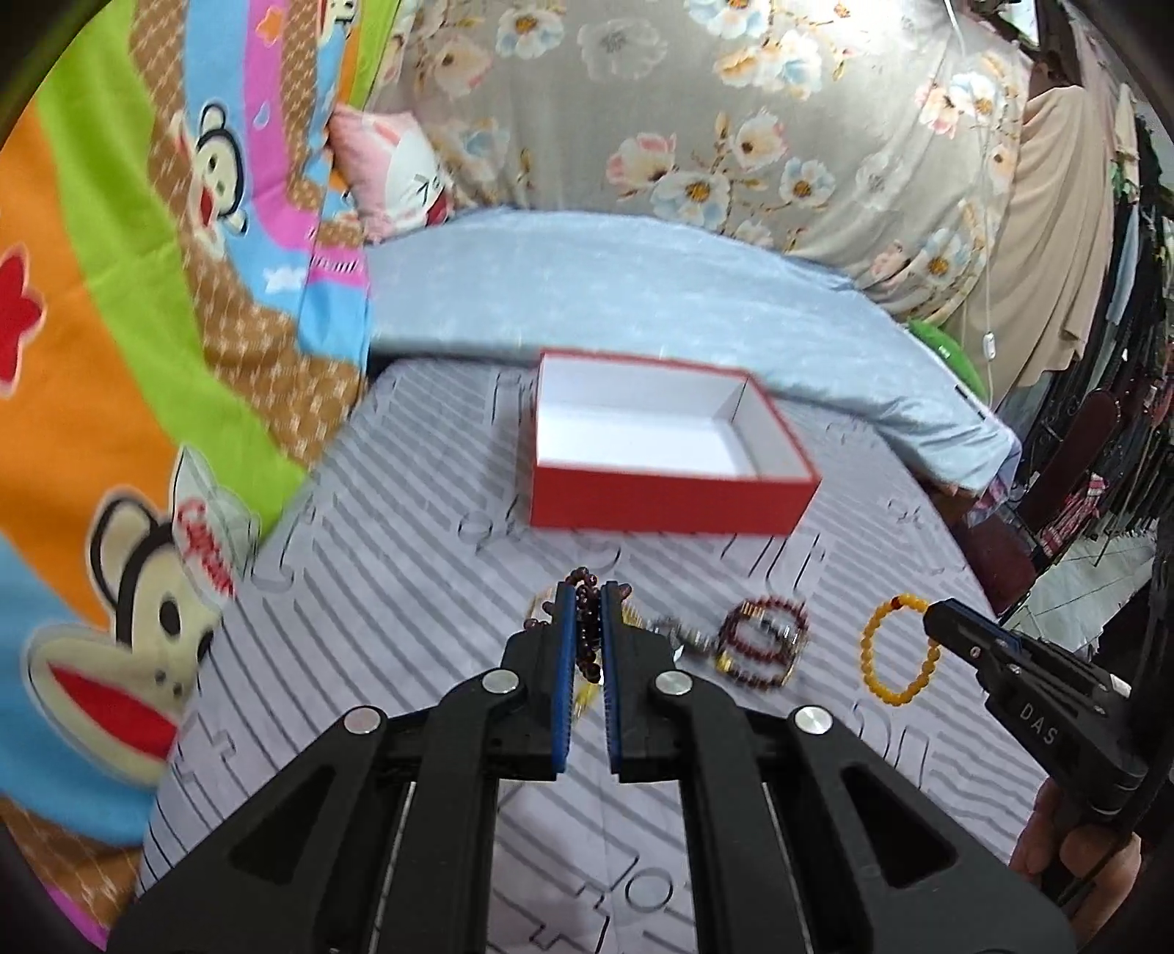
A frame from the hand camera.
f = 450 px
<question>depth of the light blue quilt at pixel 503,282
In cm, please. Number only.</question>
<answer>65.9</answer>
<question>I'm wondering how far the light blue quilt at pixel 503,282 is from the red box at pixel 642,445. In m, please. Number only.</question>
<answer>0.395</answer>
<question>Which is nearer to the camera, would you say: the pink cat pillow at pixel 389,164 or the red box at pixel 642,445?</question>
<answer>red box</answer>
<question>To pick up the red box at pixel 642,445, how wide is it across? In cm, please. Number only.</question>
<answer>25.1</answer>
